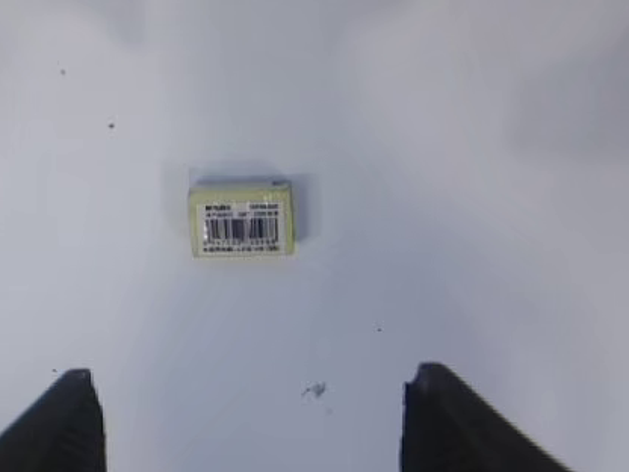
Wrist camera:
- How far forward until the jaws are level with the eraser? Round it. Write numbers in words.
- Eleven centimetres.
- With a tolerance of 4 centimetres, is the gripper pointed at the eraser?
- Yes.
